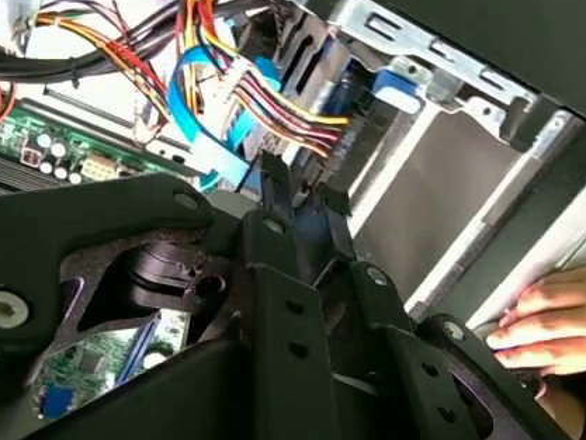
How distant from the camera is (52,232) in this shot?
8.2cm

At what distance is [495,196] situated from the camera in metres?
0.231

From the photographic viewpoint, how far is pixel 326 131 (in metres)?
0.213

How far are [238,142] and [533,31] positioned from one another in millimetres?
155

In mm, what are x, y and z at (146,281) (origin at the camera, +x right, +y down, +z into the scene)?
(-28, 12, 105)

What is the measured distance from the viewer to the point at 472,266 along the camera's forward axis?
23.8cm

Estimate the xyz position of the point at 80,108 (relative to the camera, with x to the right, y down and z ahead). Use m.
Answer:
(-0.134, -0.070, 0.346)

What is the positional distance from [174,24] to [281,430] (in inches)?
9.72

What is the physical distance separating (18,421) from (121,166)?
12.17 inches

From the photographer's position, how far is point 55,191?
0.091 m

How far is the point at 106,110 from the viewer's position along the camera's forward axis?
34.8cm

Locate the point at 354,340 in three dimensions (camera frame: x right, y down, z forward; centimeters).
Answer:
(1.2, 2.4, 11.0)

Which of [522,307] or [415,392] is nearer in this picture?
[415,392]

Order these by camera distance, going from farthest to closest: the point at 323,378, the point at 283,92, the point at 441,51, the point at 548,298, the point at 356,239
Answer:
the point at 548,298 → the point at 356,239 → the point at 283,92 → the point at 441,51 → the point at 323,378

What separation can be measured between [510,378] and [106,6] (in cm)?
29.4

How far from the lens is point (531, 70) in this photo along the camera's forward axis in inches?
7.74

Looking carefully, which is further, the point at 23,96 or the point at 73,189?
the point at 23,96

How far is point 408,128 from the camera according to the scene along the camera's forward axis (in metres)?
0.225

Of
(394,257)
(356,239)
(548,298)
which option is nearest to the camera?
(394,257)

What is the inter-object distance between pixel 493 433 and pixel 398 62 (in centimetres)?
13.8

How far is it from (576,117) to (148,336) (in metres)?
0.337

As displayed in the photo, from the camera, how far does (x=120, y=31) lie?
0.316 m

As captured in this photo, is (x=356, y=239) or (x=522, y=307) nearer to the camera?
(x=356, y=239)
